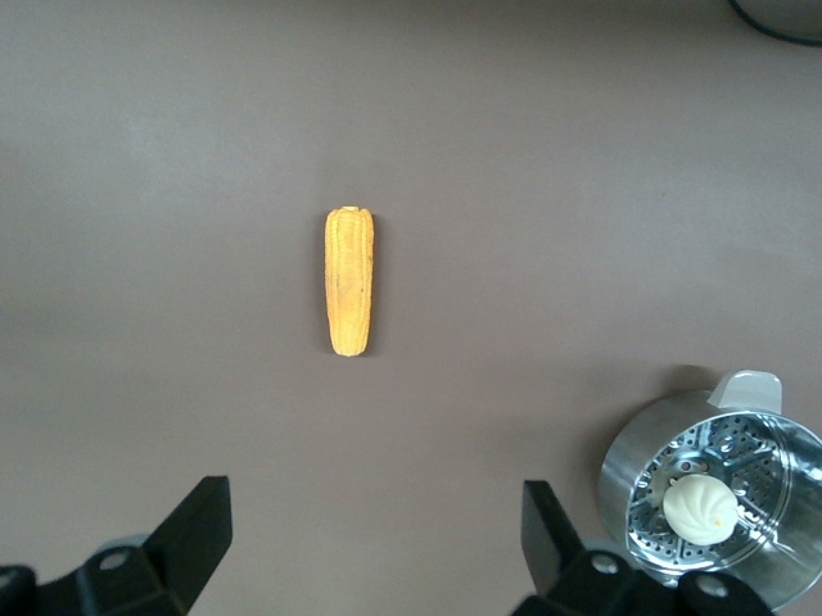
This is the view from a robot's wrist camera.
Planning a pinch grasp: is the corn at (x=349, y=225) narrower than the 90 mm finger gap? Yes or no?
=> Yes.
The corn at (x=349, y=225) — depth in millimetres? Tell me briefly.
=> The corn at (x=349, y=225) has a depth from the camera of 502 mm.
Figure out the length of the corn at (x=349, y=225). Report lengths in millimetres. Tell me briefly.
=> Measured end to end, the corn at (x=349, y=225) is approximately 157 mm.
